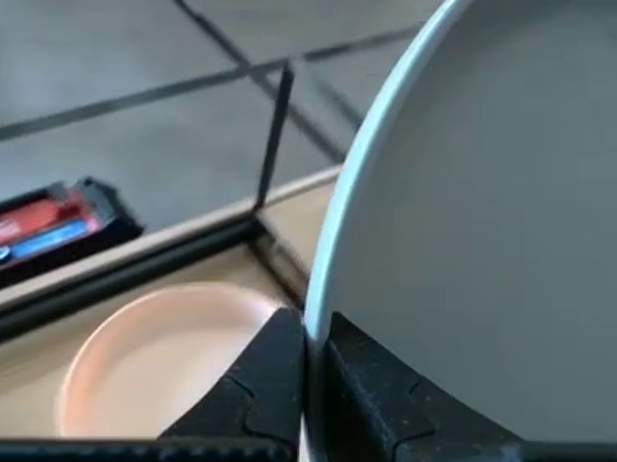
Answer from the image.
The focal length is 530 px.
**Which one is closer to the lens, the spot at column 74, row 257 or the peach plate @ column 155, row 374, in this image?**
The peach plate @ column 155, row 374

